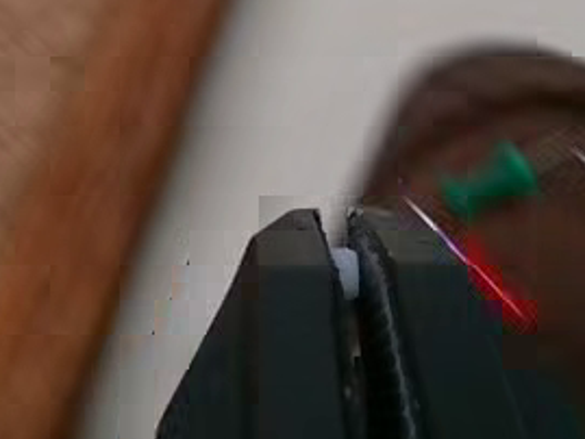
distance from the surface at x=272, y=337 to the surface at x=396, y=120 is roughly 92 millimeters
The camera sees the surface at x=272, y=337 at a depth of 72 millimeters.
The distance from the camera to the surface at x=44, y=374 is 125 millimeters.
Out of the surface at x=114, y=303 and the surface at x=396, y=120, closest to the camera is the surface at x=114, y=303.
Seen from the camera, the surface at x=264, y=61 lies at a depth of 163 millimeters.
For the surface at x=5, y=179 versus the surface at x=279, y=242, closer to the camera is the surface at x=279, y=242.
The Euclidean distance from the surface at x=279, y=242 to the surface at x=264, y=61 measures 83 millimeters.
